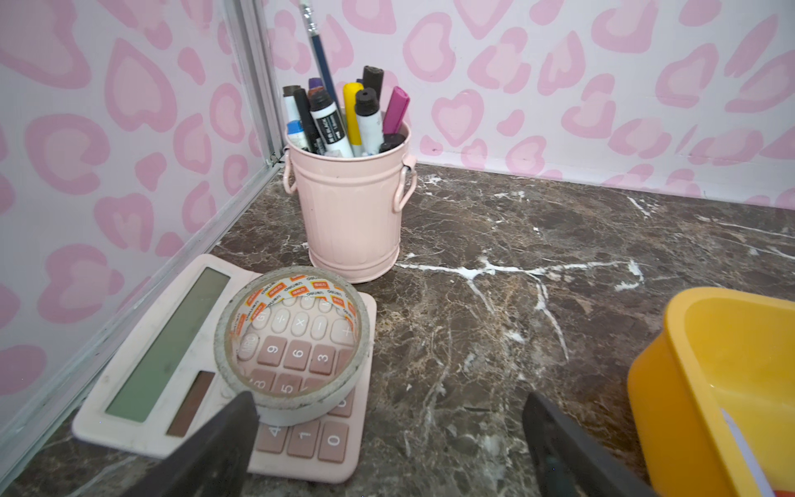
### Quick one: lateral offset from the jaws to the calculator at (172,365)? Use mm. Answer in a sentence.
Centering the tool tip on the calculator at (172,365) calls for a sideways translation of 130 millimeters to the left.

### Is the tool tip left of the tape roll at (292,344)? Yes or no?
No.

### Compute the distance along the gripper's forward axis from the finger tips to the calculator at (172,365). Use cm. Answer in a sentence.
In the pointing direction, the distance still to close between the jaws and the calculator at (172,365) is 5.7 centimeters.

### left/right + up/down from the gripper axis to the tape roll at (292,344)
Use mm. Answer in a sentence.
To center the tape roll at (292,344) on the tool axis, the gripper moves 66 millimeters to the left and 53 millimeters down.

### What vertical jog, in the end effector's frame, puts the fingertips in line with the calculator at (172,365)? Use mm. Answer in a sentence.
The up/down move of the end effector in its own frame that lines it up with the calculator at (172,365) is 47 millimeters down.

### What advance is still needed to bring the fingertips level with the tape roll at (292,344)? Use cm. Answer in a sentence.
The axial distance from the jaws to the tape roll at (292,344) is 7.9 centimeters.

